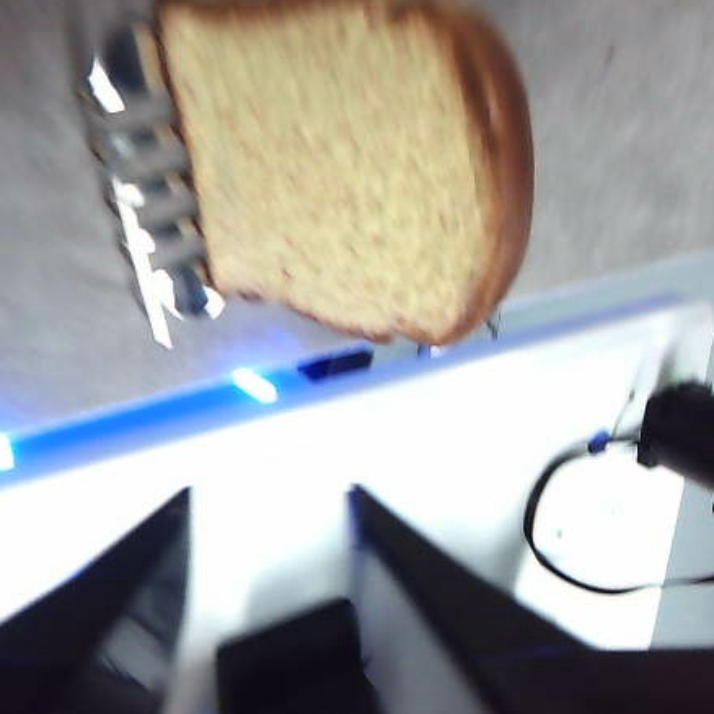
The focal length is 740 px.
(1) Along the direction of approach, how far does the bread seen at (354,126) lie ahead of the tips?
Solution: 12.4 cm
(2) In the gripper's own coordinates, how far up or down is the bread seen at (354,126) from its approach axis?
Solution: Up 5.9 cm
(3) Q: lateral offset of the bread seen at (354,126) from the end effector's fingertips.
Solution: Right 2.3 cm
